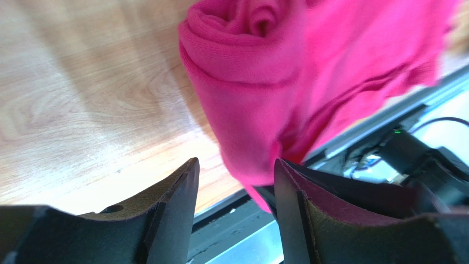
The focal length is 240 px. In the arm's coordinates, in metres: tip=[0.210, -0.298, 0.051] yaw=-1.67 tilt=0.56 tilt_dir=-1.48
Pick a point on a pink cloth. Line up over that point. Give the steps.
Pink cloth: pixel (277, 83)
Spot straight below the gripper: (220, 142)
Gap right in the image: about 0.037 m
Gap up in the image: about 0.040 m
Image right, in the arm's axes = (cos(yaw), sin(yaw)) = (cos(-1.67), sin(-1.67)) = (-0.099, -0.995)
Image up, in the arm's axes = (-sin(yaw), cos(yaw)) = (0.995, -0.099)
Move = gap right * image right + gap up * image up = 0.037 * (-0.099, -0.995) + 0.040 * (0.995, -0.099) = (0.036, -0.041) m
New position = tip + move = (0.210, -0.298) + (0.036, -0.041) = (0.246, -0.339) m
Length of the move = sqrt(0.036^2 + (-0.041)^2) = 0.055 m
Lined up already (within 0.02 m)? 0.055 >= 0.02, so no
